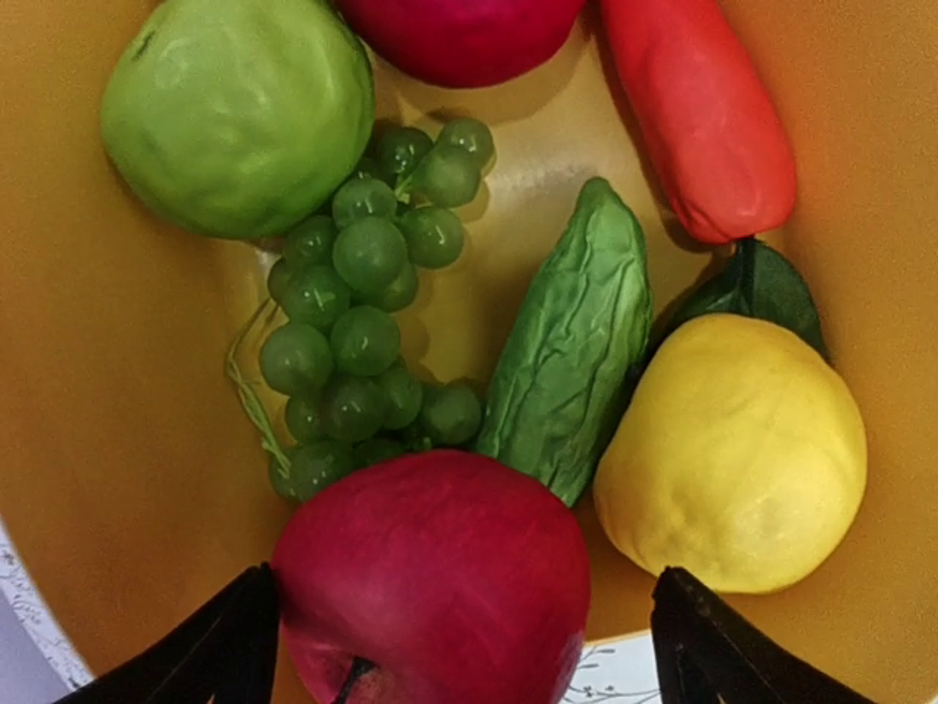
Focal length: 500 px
To measure how far the yellow lemon is from the gripper, holding the tape's zero end at the gripper, which way would the tape run as seen from the camera, right or left?
(1) left
(2) right
2
If the red apple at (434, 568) tows the yellow lemon behind it, which way is the pair heading in the image, left or right?
(1) left
(2) right
1
